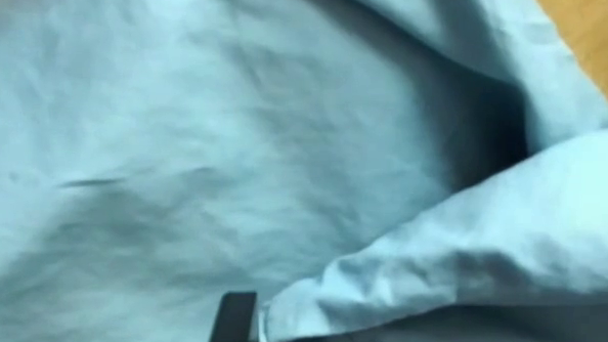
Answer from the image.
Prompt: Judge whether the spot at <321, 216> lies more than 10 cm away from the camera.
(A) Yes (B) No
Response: (A) Yes

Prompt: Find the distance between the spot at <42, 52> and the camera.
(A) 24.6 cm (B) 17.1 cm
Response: (B) 17.1 cm

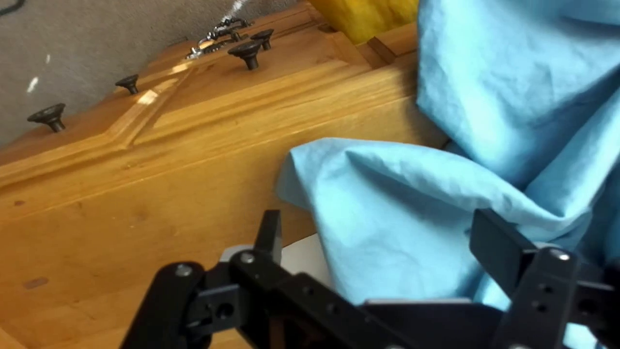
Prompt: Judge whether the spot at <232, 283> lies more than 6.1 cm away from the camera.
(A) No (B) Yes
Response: (B) Yes

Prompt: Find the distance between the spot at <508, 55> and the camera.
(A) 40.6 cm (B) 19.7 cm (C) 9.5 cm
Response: (B) 19.7 cm

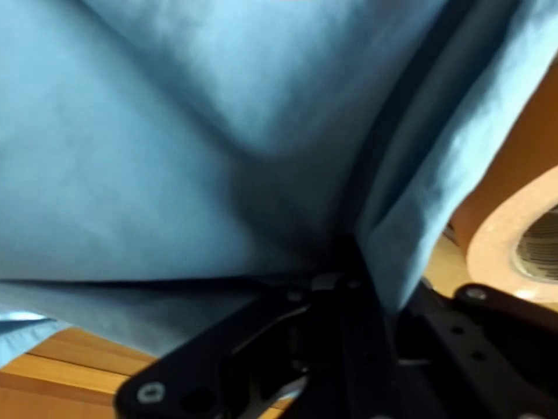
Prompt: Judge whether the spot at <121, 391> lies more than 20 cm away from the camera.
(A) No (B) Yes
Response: (A) No

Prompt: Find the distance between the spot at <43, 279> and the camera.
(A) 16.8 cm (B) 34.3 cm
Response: (A) 16.8 cm

